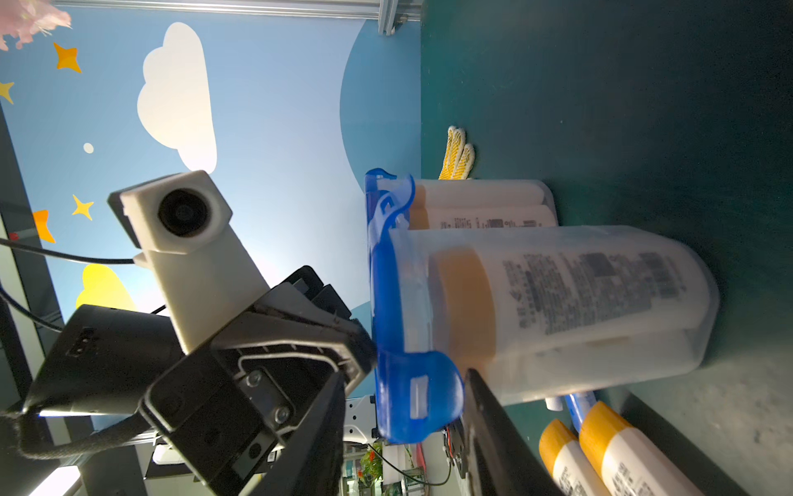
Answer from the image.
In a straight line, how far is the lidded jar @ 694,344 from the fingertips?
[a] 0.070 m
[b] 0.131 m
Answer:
[b]
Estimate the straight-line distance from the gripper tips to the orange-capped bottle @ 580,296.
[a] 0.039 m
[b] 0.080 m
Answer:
[b]
